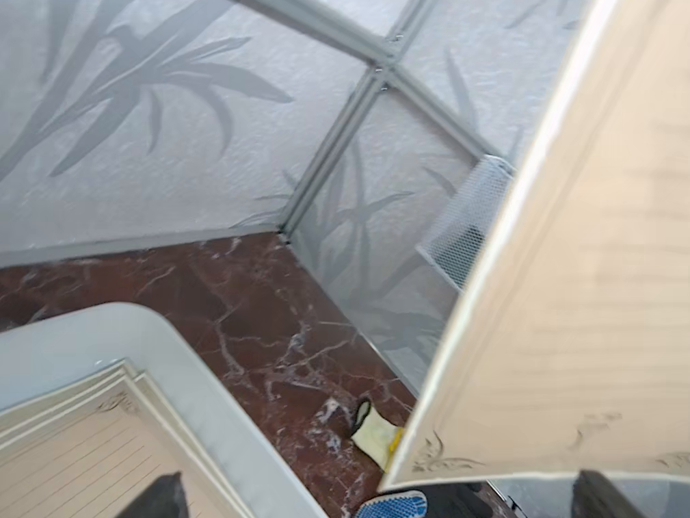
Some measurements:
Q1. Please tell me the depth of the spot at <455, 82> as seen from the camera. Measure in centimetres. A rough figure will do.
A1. I'd say 79 centimetres.

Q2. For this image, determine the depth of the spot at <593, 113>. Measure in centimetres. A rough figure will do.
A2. Estimated at 11 centimetres.

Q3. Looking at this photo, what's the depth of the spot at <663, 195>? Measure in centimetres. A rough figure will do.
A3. Roughly 13 centimetres from the viewpoint.

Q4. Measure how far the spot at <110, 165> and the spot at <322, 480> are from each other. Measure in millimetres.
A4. ~455 millimetres

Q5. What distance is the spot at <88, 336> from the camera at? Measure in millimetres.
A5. Around 490 millimetres.

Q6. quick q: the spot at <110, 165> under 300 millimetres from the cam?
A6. no

